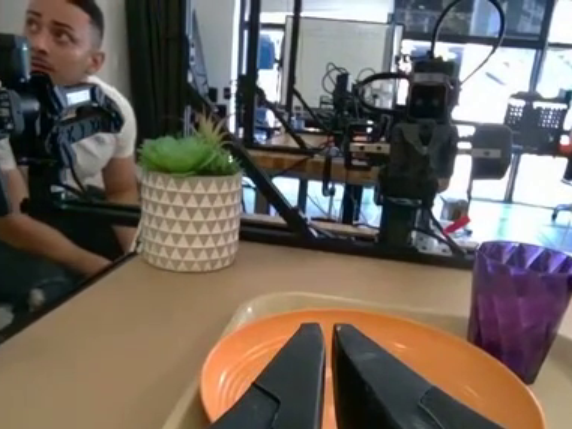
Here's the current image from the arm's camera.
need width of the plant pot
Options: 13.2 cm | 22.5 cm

13.2 cm

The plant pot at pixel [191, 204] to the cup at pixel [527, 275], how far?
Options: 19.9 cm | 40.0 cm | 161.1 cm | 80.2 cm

40.0 cm

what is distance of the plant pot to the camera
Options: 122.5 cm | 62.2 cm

62.2 cm

